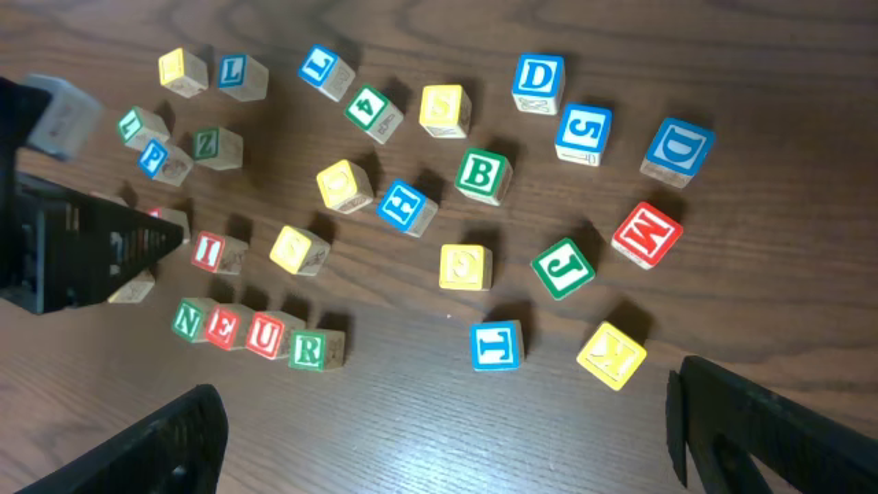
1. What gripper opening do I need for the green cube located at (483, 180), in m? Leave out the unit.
0.036
